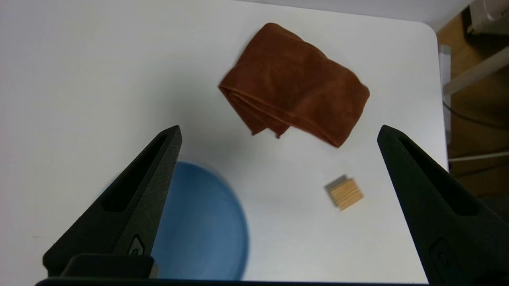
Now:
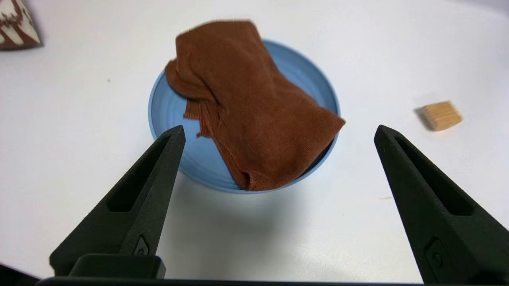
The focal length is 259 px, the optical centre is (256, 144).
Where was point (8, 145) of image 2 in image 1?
out of view
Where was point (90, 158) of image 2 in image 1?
out of view
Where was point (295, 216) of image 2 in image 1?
out of view
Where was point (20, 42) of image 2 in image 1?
out of view
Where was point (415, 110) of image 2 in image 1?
[325, 187]
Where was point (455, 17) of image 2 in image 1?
[365, 47]
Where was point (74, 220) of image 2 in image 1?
out of view
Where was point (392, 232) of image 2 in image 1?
out of view
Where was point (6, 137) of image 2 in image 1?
out of view
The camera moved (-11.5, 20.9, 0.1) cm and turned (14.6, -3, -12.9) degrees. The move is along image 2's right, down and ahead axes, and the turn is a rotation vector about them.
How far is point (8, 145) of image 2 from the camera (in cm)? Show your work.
Same point in image 1: out of view, so can't triangulate
Depth ≈ 25.4 cm
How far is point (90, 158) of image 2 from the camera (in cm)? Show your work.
Same point in image 1: out of view, so can't triangulate
Depth ≈ 25.6 cm
